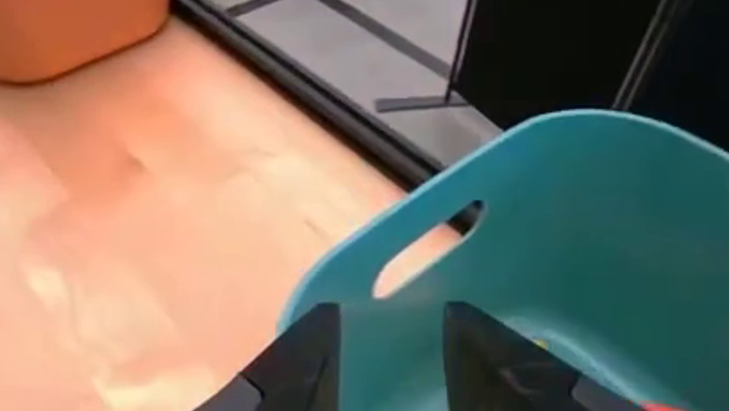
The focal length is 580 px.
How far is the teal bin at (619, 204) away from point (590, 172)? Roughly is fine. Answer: 2 centimeters.
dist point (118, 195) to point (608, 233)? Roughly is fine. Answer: 27 centimeters.
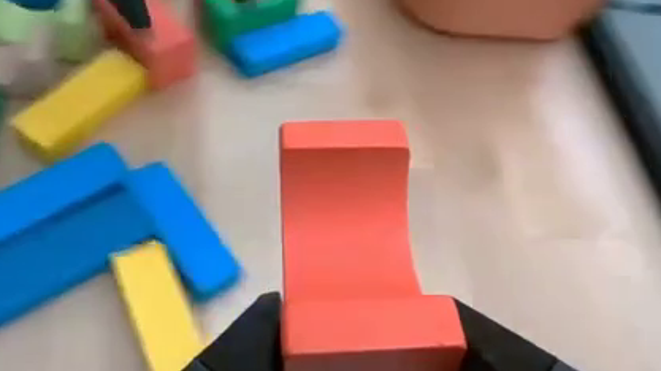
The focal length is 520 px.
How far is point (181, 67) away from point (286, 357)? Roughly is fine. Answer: 26 centimeters.
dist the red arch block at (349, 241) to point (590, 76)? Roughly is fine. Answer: 37 centimeters.
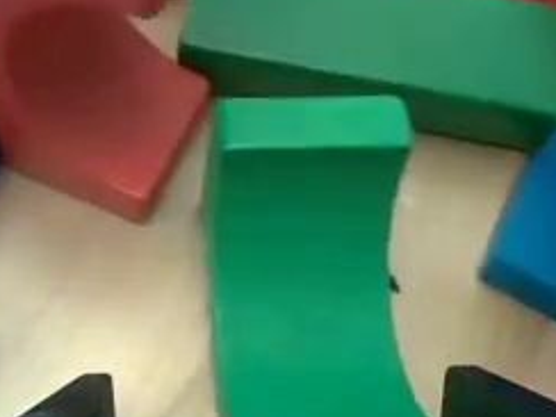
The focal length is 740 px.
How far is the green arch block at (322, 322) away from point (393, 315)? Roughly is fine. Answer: 2 centimeters.
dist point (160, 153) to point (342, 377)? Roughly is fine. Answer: 5 centimeters.
